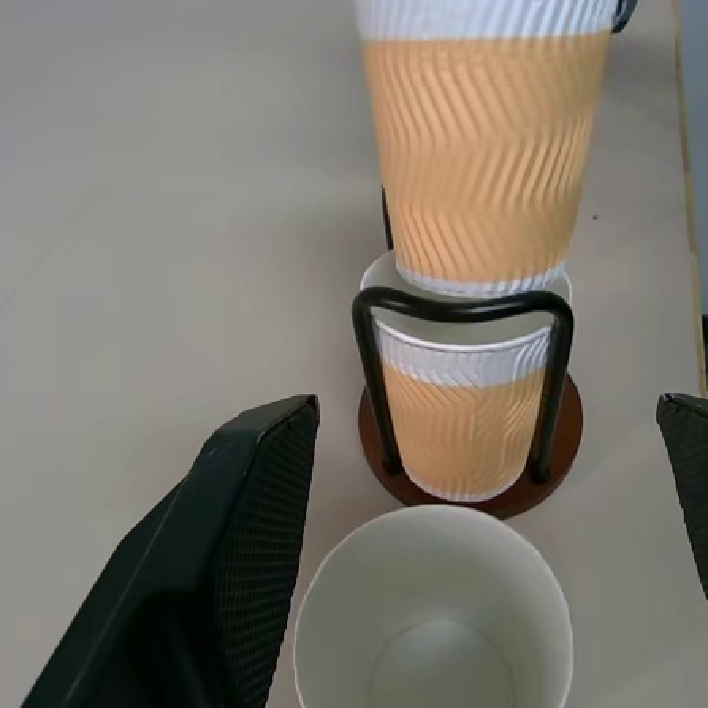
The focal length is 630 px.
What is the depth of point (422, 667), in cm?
23.2
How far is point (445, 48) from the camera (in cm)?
13.5
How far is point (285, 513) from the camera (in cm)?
8.4
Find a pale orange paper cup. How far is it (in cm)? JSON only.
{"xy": [482, 73], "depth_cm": 13.7}
